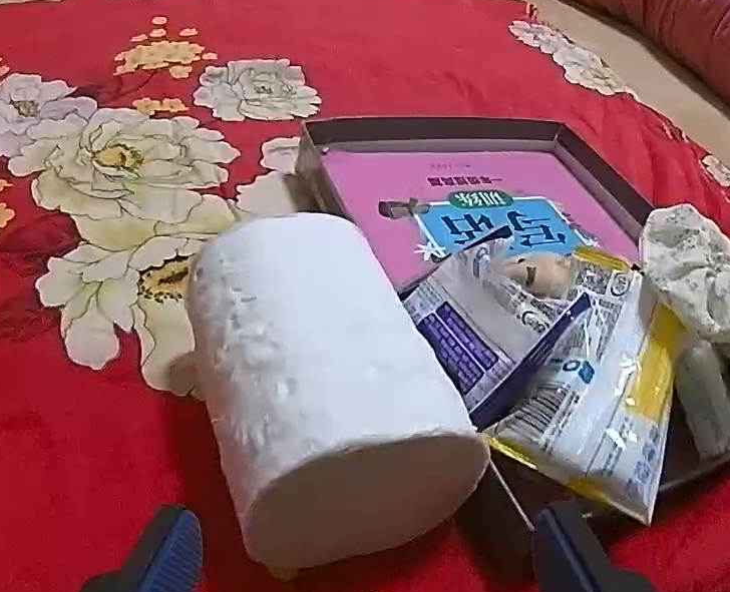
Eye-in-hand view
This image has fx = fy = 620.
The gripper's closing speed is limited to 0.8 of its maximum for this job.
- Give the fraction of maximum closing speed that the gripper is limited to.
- 0.8 of maximum
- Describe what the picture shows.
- A white paper roll lies on a red floral cloth beside an open dark box holding a pink booklet and some plastic packets, with two gripper fingertips at the bottom edge.
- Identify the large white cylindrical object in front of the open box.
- It is a roll of white paper, such as toilet paper.
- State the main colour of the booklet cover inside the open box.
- The booklet cover is mainly pink.
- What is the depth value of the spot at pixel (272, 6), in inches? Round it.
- 26 inches.
